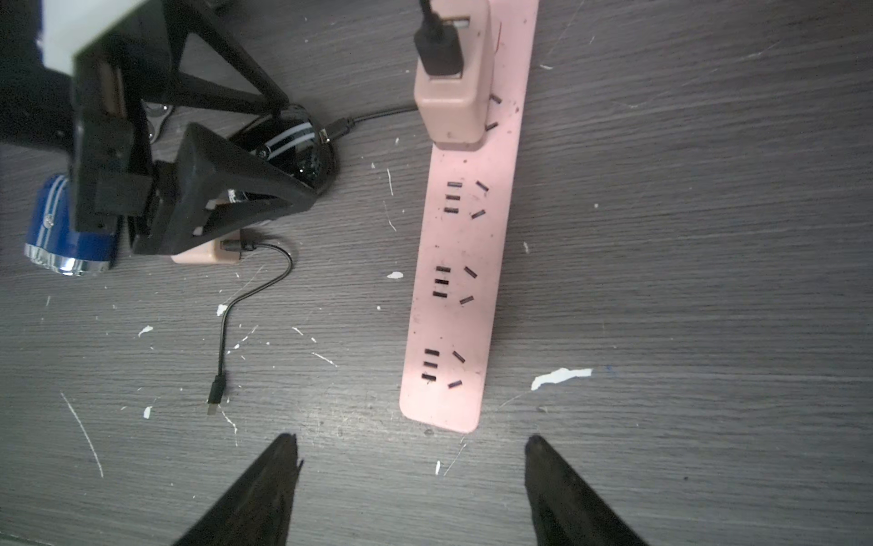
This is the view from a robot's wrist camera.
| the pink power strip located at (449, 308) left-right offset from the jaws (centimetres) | 1.3 to the right |
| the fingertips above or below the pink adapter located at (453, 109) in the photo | below |
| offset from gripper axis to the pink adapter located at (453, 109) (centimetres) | 1.1 to the right, 8.8 up |
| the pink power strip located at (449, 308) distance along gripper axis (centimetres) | 7.6 |
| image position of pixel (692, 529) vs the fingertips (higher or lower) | lower |
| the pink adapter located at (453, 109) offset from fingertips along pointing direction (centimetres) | 7.5 |
